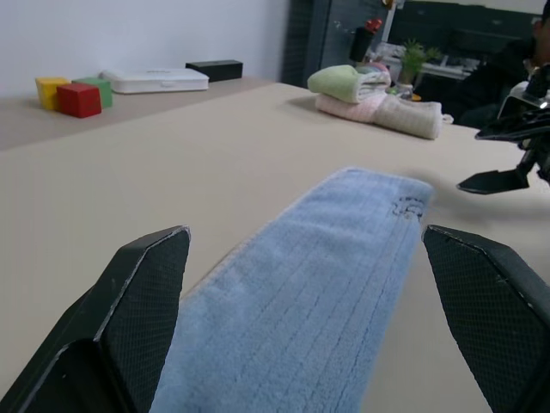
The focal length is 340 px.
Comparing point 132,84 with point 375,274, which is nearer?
point 375,274

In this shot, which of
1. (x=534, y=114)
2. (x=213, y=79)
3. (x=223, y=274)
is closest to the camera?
(x=223, y=274)

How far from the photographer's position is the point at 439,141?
62.9cm

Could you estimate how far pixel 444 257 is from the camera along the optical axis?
9.0 centimetres

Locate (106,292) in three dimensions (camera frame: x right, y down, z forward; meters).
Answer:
(-0.031, 0.016, 0.063)

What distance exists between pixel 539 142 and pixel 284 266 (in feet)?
0.979

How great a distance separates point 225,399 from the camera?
0.155m

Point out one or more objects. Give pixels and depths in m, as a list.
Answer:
- folded towels (377, 88): 0.696 m
- towel (326, 284): 0.228 m

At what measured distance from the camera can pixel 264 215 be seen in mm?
311

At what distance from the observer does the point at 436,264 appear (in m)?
0.094

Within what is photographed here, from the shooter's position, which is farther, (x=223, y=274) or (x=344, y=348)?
(x=223, y=274)

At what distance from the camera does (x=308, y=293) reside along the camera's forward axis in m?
0.219

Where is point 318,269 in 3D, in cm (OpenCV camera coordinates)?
(3.2, 4.4, 24.1)

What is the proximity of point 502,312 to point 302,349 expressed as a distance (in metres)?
0.130

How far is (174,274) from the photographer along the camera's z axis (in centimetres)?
8.9

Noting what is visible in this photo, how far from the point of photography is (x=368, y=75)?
662 mm

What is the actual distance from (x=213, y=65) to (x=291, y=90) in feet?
0.647
